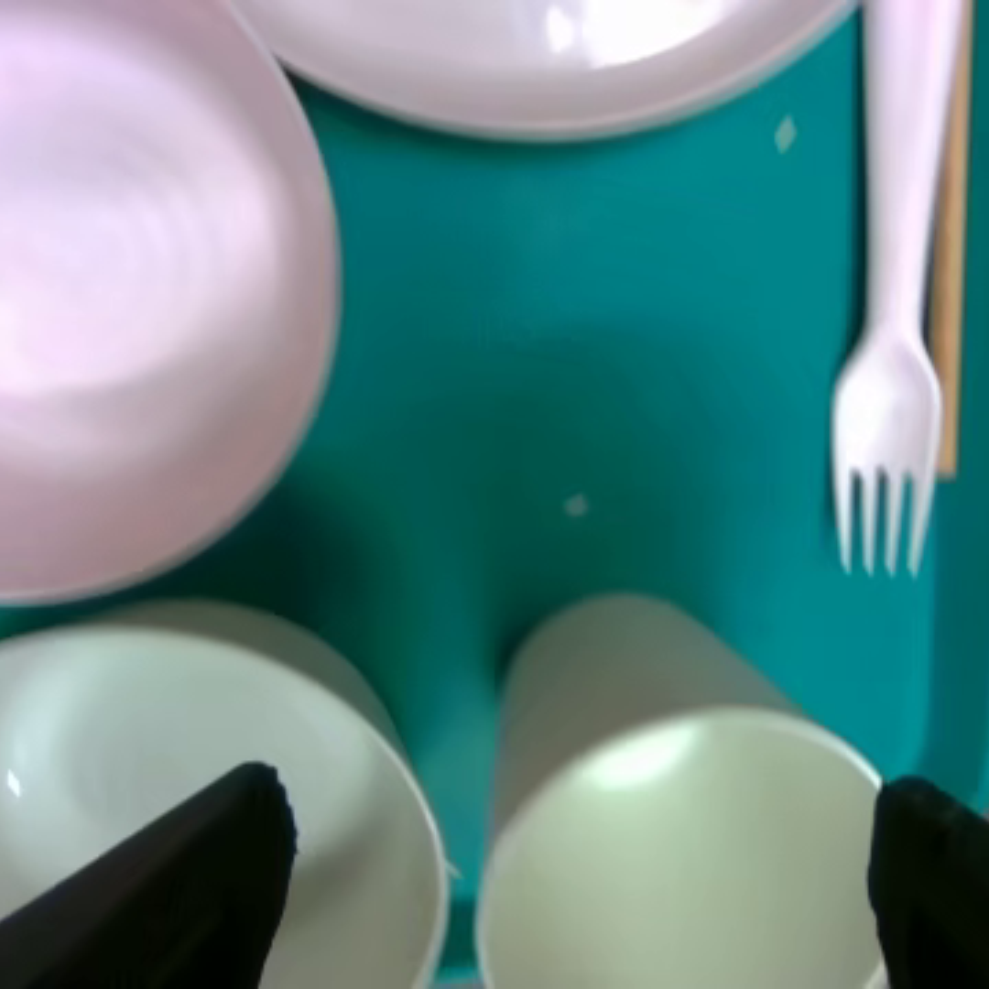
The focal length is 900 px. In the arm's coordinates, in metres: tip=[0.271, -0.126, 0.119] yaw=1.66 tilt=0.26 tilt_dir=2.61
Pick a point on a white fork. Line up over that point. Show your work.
White fork: at (891, 394)
Where the gripper would land: (501, 513)
Offset right in the image ≈ 0.092 m
Offset up in the image ≈ 0.030 m
Image right, in the arm's axes = (cos(yaw), sin(yaw)) = (cos(1.66), sin(1.66)) = (-0.089, 0.996)
Image up, in the arm's axes = (-sin(yaw), cos(yaw)) = (-0.996, -0.089)
Move = offset right * image right + offset up * image up = 0.092 * (-0.089, 0.996) + 0.030 * (-0.996, -0.089) = (-0.038, 0.089) m
Goal = tip + move = (0.271, -0.126) + (-0.038, 0.089) = (0.233, -0.037) m
Distance to move = sqrt((-0.038)^2 + 0.089^2) = 0.097 m
Lined up already (within 0.02 m)? 0.097 >= 0.02, so no
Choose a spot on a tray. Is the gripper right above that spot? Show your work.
Tray: at (567, 449)
Where the gripper would land: (501, 513)
Offset right in the image ≈ 0.015 m
Offset up in the image ≈ 0.016 m
Image right, in the arm's axes = (cos(yaw), sin(yaw)) = (cos(1.66), sin(1.66)) = (-0.089, 0.996)
Image up, in the arm's axes = (-sin(yaw), cos(yaw)) = (-0.996, -0.089)
Move = offset right * image right + offset up * image up = 0.015 * (-0.089, 0.996) + 0.016 * (-0.996, -0.089) = (-0.017, 0.014) m
Goal = tip + move = (0.271, -0.126) + (-0.017, 0.014) = (0.254, -0.112) m
Distance to move = sqrt((-0.017)^2 + 0.014^2) = 0.022 m
Lined up (within 0.02 m)? 0.022 >= 0.02, so no
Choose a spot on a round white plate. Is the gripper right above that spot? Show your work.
Round white plate: at (542, 70)
Where the gripper would land: (501, 513)
Offset right in the image ≈ 0.009 m
Offset up in the image ≈ 0.098 m
Image right, in the arm's axes = (cos(yaw), sin(yaw)) = (cos(1.66), sin(1.66)) = (-0.089, 0.996)
Image up, in the arm's axes = (-sin(yaw), cos(yaw)) = (-0.996, -0.089)
Move = offset right * image right + offset up * image up = 0.009 * (-0.089, 0.996) + 0.098 * (-0.996, -0.089) = (-0.098, 0.000) m
Goal = tip + move = (0.271, -0.126) + (-0.098, 0.000) = (0.173, -0.126) m
Distance to move = sqrt((-0.098)^2 + 0.000^2) = 0.098 m
Lined up (within 0.02 m)? 0.098 >= 0.02, so no
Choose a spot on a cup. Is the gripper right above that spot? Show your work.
Cup: at (677, 866)
Where the gripper would land: (501, 513)
Offset right in the image ≈ 0.036 m
Offset up in the image ≈ -0.073 m
Image right, in the arm's axes = (cos(yaw), sin(yaw)) = (cos(1.66), sin(1.66)) = (-0.089, 0.996)
Image up, in the arm's axes = (-sin(yaw), cos(yaw)) = (-0.996, -0.089)
Move = offset right * image right + offset up * image up = 0.036 * (-0.089, 0.996) + (-0.073) * (-0.996, -0.089) = (0.070, 0.042) m
Goal = tip + move = (0.271, -0.126) + (0.070, 0.042) = (0.341, -0.084) m
Distance to move = sqrt(0.070^2 + 0.042^2) = 0.082 m
Lined up (within 0.02 m)? 0.082 >= 0.02, so no
